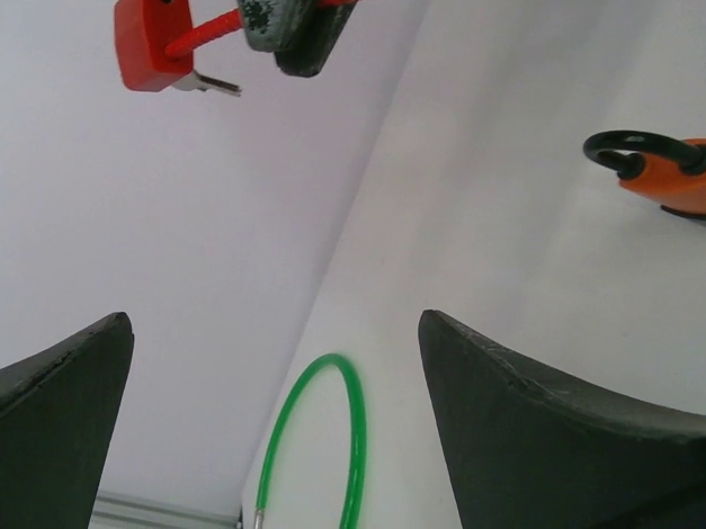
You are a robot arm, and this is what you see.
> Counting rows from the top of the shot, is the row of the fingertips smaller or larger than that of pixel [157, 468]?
smaller
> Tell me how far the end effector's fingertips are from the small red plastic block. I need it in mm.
111 mm
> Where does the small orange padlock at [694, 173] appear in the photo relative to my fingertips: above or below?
above
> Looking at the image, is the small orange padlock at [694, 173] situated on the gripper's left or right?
right
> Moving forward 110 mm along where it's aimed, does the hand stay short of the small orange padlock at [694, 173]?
no
